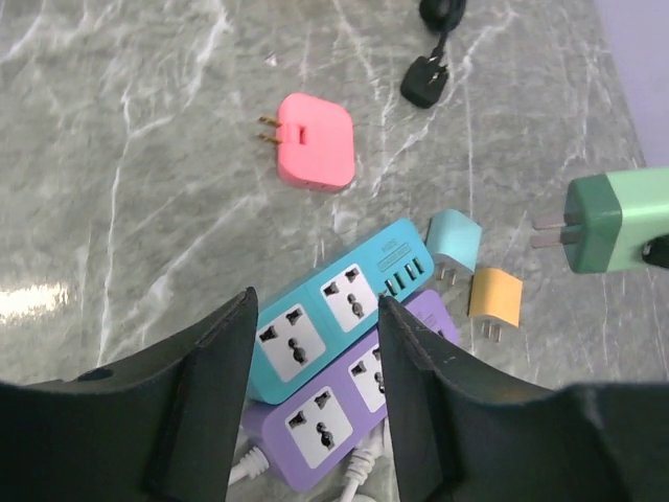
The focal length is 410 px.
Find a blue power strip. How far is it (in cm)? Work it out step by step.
Pixel: (319, 316)
Edges: (303, 277), (356, 340)
Size in the image = √((356 - 303)² + (340 - 277)²) = 82 px
Real size ≈ 5.2 cm
Depth = focal length × real size / size in the image = 410 × 5.2 / 82 = 26.0 cm
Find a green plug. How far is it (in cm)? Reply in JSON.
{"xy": [617, 211], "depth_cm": 15.3}
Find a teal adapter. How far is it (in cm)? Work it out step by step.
Pixel: (454, 235)
Edges: (447, 273), (458, 211)
Size in the image = √((458 - 447)² + (273 - 211)²) = 63 px
Real size ≈ 5.2 cm
Depth = focal length × real size / size in the image = 410 × 5.2 / 63 = 33.8 cm
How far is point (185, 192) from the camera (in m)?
0.252
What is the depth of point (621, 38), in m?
0.632
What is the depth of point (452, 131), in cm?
39.4
